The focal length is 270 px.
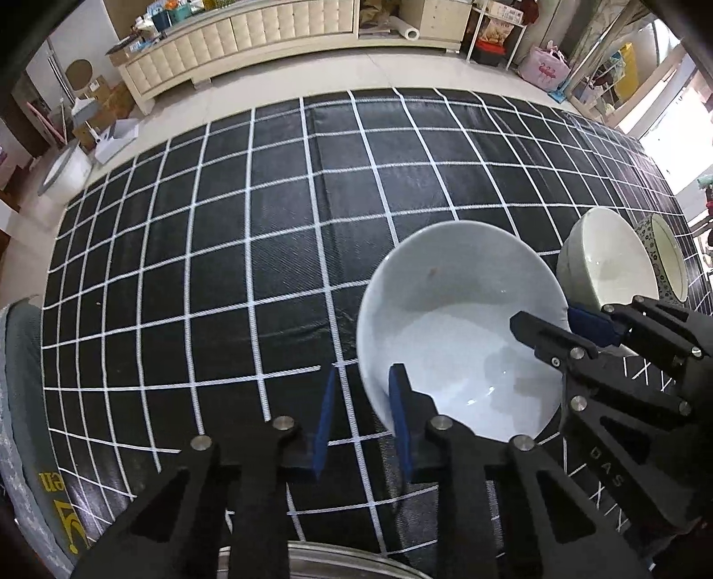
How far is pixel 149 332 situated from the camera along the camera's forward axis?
0.511 feet

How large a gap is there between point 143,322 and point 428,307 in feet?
0.67

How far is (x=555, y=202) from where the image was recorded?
0.20 metres

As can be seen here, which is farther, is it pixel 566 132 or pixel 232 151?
pixel 566 132

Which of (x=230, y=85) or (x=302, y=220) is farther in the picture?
(x=230, y=85)

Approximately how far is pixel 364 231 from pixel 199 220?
12.9 centimetres

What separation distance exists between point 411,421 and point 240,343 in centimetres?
12.1

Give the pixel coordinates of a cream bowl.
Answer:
[611, 263]

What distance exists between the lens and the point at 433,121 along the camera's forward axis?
218mm

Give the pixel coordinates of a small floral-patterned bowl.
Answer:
[664,258]

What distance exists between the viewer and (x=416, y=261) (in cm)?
13.3

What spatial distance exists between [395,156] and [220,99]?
1.14m

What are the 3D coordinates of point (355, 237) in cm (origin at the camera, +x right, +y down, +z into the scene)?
(-0.3, -4.1, 18.0)

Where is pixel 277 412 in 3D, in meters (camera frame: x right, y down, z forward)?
(-0.049, 0.068, 0.149)

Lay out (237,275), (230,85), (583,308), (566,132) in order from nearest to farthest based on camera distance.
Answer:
(583,308) → (237,275) → (566,132) → (230,85)

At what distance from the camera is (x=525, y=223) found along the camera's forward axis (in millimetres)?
191

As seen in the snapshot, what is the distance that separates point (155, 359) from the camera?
151 millimetres

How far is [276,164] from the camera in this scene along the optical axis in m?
0.20

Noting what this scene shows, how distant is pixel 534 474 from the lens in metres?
0.05

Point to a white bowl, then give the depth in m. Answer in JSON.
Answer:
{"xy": [463, 329], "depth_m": 0.153}
